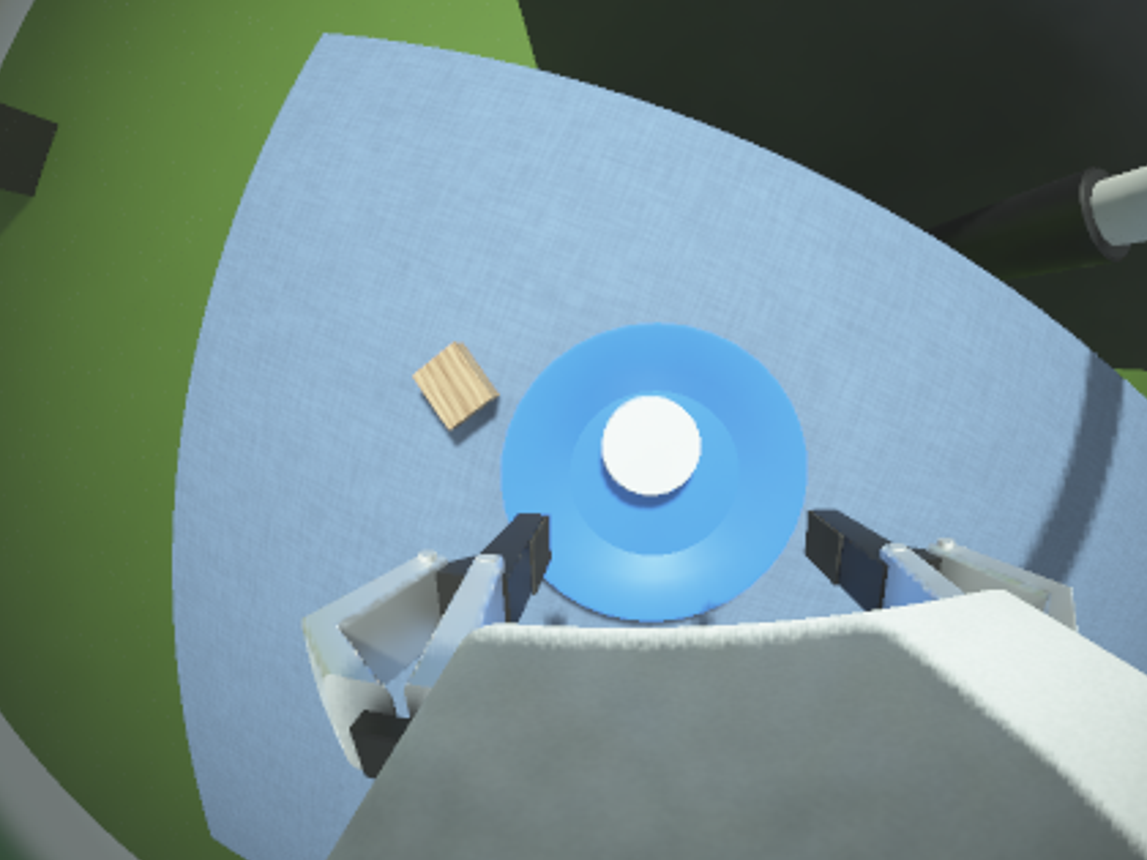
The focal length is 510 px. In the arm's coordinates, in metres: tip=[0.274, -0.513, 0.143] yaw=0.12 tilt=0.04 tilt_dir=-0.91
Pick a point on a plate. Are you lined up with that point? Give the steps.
Plate: at (673, 531)
Spot straight below the gripper: (653, 454)
Offset right in the image ≈ 0.015 m
Offset up in the image ≈ -0.055 m
Image right, in the arm's axes = (cos(yaw), sin(yaw)) = (cos(0.12), sin(0.12)) = (0.993, 0.120)
Image up, in the arm's axes = (-sin(yaw), cos(yaw)) = (-0.120, 0.993)
Move = offset right × image right + offset up × image up = 0.015 × (0.993, 0.120) + (-0.055) × (-0.120, 0.993) = (0.021, -0.053) m
New position = tip + move = (0.274, -0.513) + (0.021, -0.053) = (0.295, -0.566) m
Length of the move = √(0.021² + (-0.053)²) = 0.057 m
Lined up (within 0.02 m)? 0.057 ≥ 0.02, so no
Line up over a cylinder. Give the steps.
Cylinder: at (651, 446)
Spot straight below the gripper: (653, 454)
Offset right in the image ≈ -0.001 m
Offset up in the image ≈ 0.005 m
Image right, in the arm's axes = (cos(yaw), sin(yaw)) = (cos(0.12), sin(0.12)) = (0.993, 0.120)
Image up, in the arm's axes = (-sin(yaw), cos(yaw)) = (-0.120, 0.993)
Move = offset right × image right + offset up × image up = -0.001 × (0.993, 0.120) + 0.005 × (-0.120, 0.993) = (-0.002, 0.005) m
New position = tip + move = (0.274, -0.513) + (-0.002, 0.005) = (0.272, -0.508) m
Length of the move = √((-0.002)² + 0.005²) = 0.005 m
Lined up already (within 0.02 m)? 0.005 < 0.02, so yes
